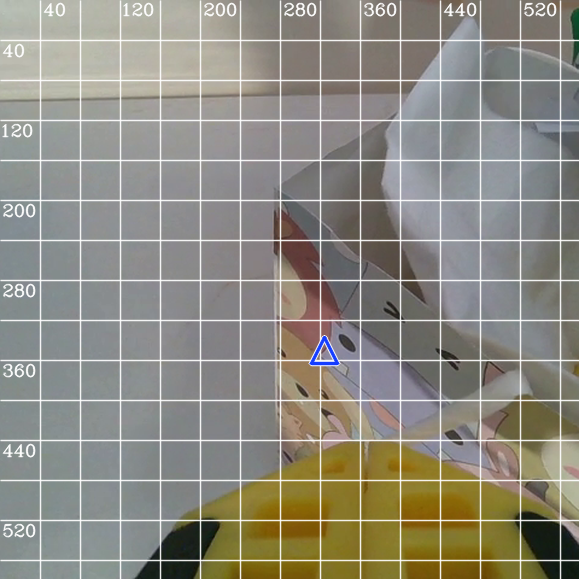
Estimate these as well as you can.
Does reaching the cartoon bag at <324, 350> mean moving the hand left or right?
Left
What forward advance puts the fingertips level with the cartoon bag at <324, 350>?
6.2 centimeters
